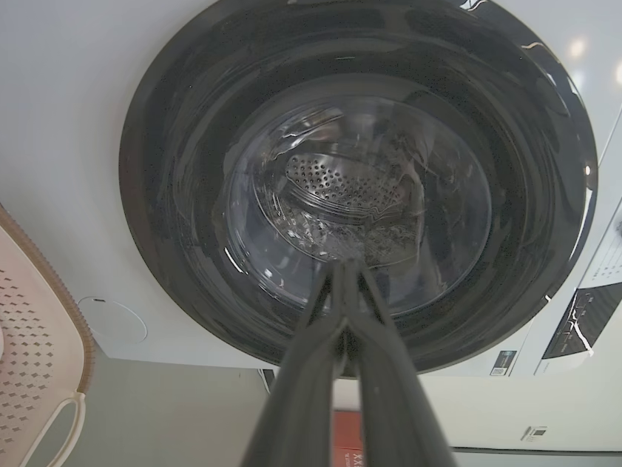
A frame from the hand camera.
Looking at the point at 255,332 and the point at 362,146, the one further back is the point at 255,332.
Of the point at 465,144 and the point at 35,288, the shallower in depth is the point at 465,144.
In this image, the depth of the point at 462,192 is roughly 39.9 cm.
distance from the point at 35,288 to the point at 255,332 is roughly 27.6 cm
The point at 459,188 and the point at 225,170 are 27.3 cm apart.
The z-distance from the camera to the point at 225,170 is 44.3 cm.
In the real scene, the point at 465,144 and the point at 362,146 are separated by 11.4 cm, point to point.
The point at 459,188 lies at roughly 39.7 cm from the camera.
